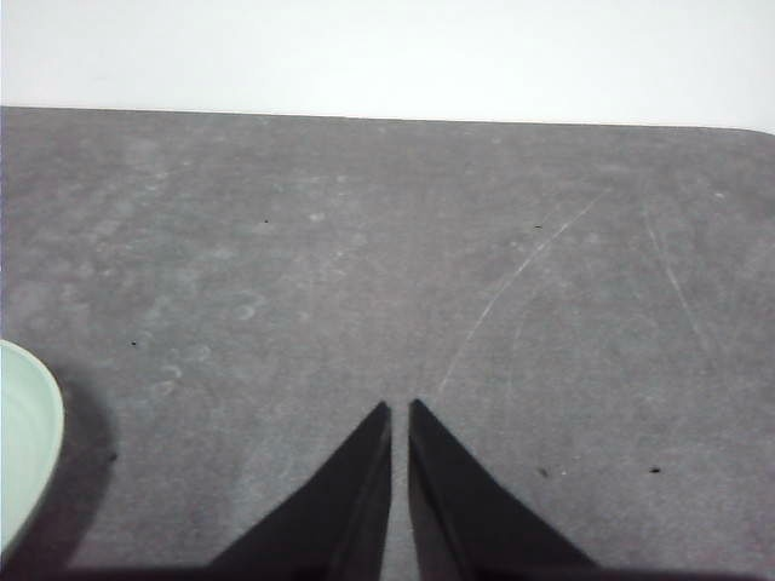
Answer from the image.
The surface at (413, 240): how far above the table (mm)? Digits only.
0
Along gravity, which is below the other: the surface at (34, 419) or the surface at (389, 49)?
surface at (34, 419)
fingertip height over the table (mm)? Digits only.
116
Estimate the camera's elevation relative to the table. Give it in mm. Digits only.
209
